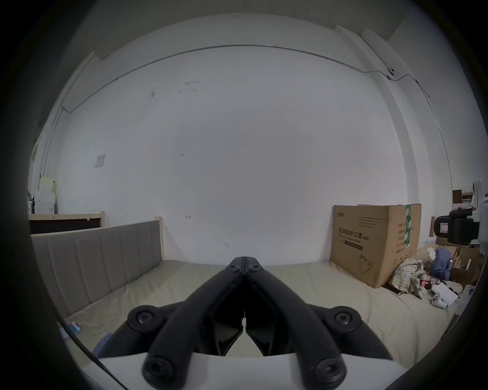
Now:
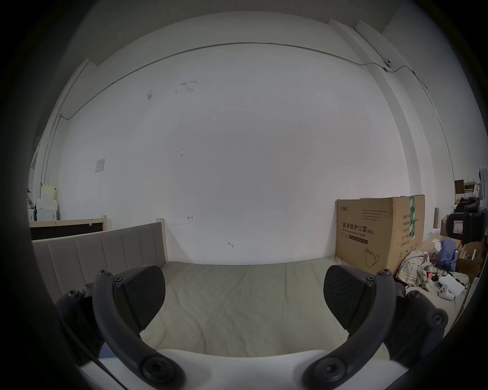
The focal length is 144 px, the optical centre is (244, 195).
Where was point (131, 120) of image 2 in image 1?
[133, 117]
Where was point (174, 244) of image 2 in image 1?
[172, 242]
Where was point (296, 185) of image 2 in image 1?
[295, 189]
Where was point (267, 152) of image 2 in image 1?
[267, 156]
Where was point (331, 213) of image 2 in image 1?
[327, 218]
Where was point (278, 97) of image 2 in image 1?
[281, 101]
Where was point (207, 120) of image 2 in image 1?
[209, 121]
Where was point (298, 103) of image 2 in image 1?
[300, 108]
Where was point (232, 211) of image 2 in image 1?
[230, 212]
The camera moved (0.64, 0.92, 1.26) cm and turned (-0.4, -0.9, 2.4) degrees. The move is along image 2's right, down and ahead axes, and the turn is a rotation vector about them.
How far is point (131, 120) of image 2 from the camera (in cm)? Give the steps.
Match in image 1: (133, 117)
Lens distortion: too large to triangulate
Depth by eye ~ 123.1 cm
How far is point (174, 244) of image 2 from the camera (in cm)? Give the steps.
Match in image 1: (172, 242)
Lens distortion: too large to triangulate
Depth by eye ~ 112.9 cm
